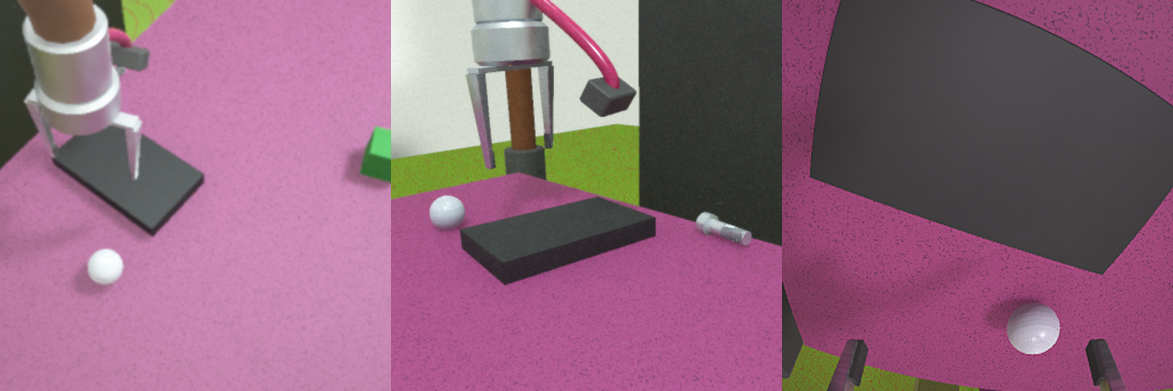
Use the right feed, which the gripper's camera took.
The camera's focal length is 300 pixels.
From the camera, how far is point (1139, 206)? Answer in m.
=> I'd estimate 0.151 meters.
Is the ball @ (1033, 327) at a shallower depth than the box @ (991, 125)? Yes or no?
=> no
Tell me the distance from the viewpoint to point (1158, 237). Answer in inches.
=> Around 7.6 inches.
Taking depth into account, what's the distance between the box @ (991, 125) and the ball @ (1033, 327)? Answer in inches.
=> Close to 5.9 inches.
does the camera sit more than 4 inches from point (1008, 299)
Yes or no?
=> yes
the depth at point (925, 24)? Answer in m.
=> Maybe 0.108 meters.
